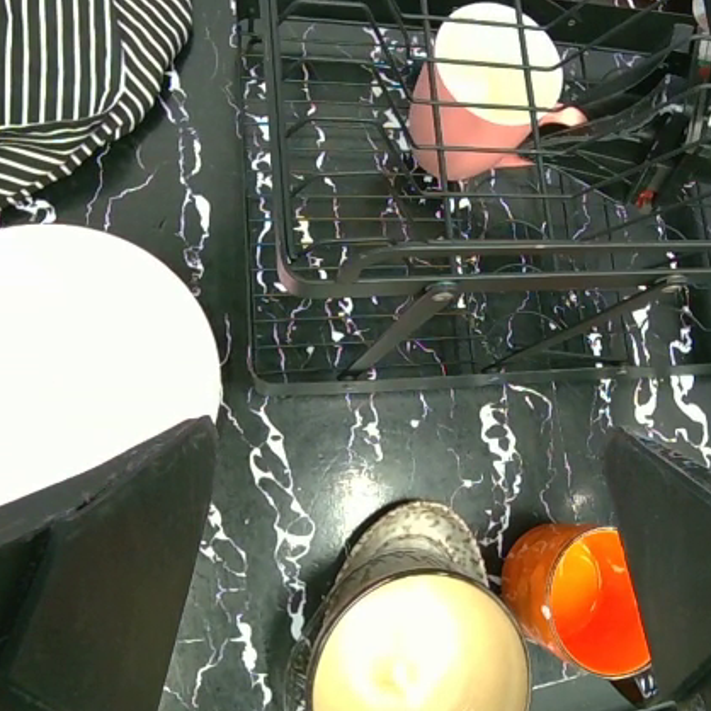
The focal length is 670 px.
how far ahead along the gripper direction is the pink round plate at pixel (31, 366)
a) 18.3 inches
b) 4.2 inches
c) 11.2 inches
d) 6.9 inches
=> d)
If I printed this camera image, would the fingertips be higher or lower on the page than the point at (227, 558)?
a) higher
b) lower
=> a)
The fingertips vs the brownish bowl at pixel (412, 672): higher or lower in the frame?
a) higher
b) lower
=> a)
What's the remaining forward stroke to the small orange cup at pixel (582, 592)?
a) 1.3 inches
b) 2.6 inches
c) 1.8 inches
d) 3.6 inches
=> d)
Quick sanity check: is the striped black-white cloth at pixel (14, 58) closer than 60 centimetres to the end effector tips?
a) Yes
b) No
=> a)
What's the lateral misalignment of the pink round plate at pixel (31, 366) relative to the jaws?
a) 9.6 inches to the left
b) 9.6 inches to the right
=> a)
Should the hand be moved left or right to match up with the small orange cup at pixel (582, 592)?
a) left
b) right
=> b)
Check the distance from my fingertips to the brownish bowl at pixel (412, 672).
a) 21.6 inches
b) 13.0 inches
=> b)
